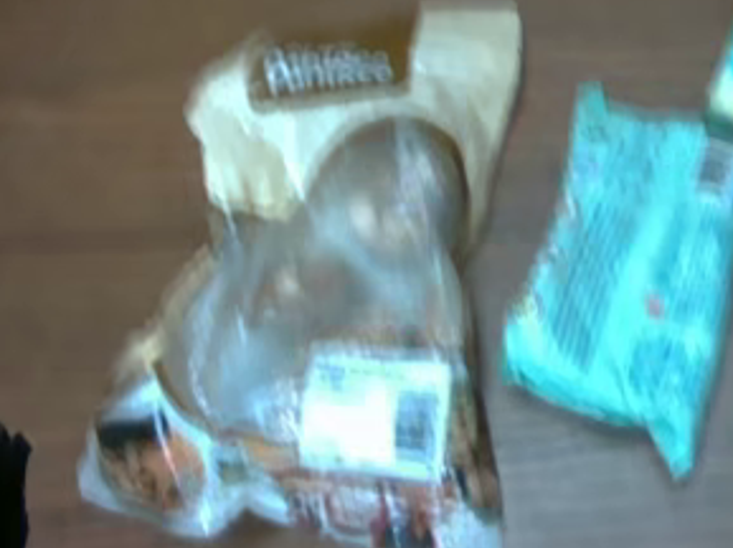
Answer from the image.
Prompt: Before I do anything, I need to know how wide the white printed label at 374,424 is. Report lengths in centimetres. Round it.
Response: 5

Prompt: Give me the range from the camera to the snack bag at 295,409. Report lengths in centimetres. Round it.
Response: 28

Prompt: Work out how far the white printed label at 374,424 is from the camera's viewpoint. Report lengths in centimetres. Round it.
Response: 28

